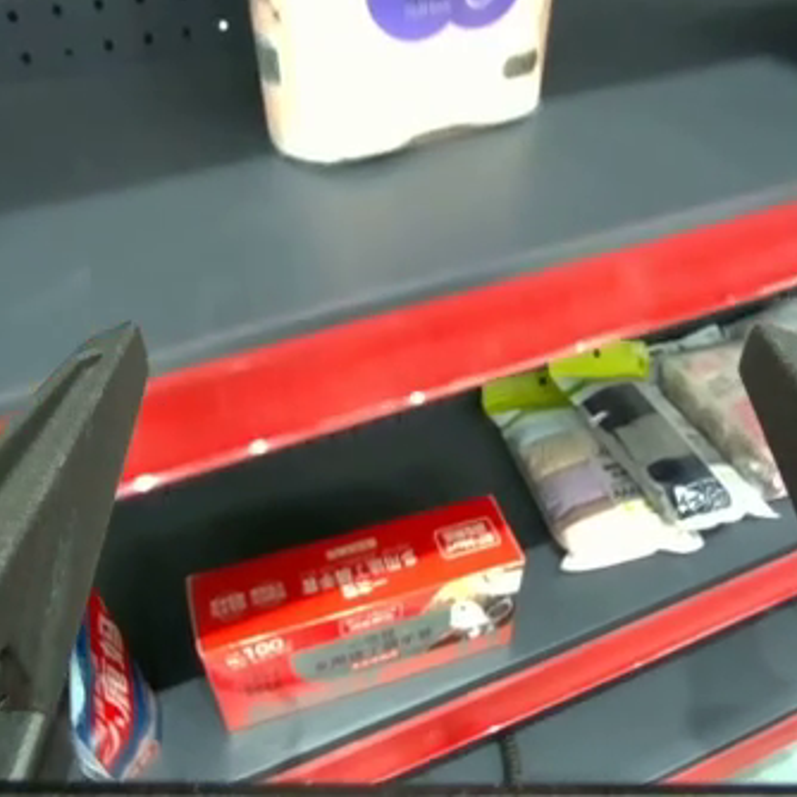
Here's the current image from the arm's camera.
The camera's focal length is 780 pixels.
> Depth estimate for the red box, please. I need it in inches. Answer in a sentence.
The red box sits about 21.6 inches away.
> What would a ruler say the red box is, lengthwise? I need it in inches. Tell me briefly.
Probably 9.4 inches.
